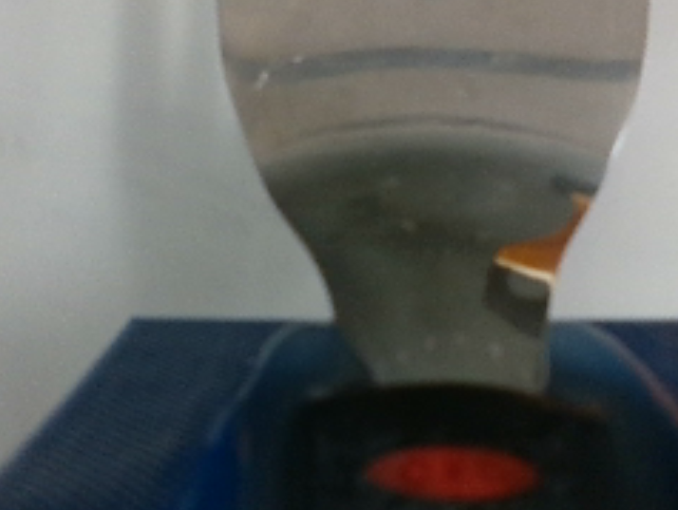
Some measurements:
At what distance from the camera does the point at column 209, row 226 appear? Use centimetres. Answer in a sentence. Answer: The point at column 209, row 226 sits 15.4 cm from the camera.
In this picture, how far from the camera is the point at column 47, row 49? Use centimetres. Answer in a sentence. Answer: The point at column 47, row 49 lies at roughly 16.2 cm from the camera.
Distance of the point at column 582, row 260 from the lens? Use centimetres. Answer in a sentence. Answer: From the viewpoint of this photo, the point at column 582, row 260 is 15.5 cm away.
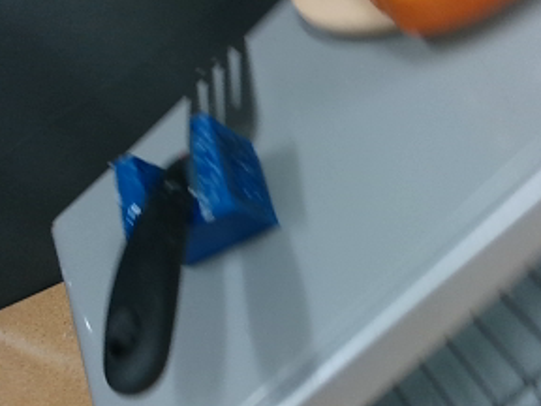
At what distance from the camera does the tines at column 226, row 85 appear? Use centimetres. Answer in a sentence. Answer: The tines at column 226, row 85 sits 31.4 cm from the camera.
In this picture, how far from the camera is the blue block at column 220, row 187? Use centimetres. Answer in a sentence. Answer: The blue block at column 220, row 187 lies at roughly 21.7 cm from the camera.
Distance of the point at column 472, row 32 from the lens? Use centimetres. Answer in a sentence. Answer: From the viewpoint of this photo, the point at column 472, row 32 is 23.4 cm away.
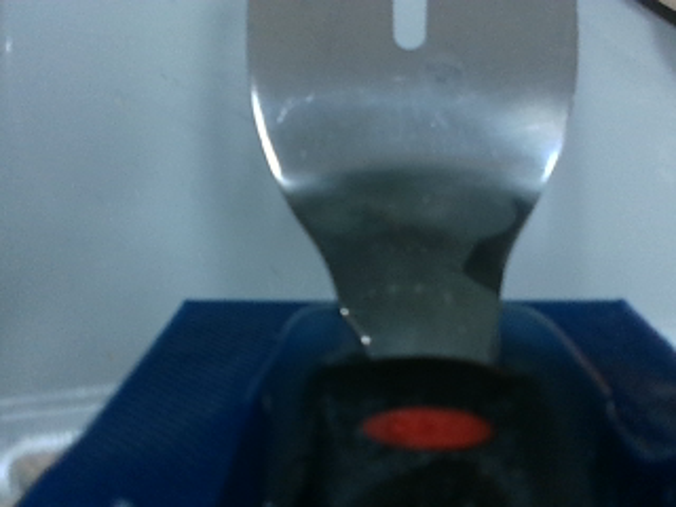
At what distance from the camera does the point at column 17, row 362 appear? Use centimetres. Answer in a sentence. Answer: The point at column 17, row 362 sits 15.4 cm from the camera.
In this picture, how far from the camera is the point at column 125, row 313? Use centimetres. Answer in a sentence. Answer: The point at column 125, row 313 lies at roughly 15.9 cm from the camera.
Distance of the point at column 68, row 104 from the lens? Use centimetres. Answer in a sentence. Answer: From the viewpoint of this photo, the point at column 68, row 104 is 18.5 cm away.
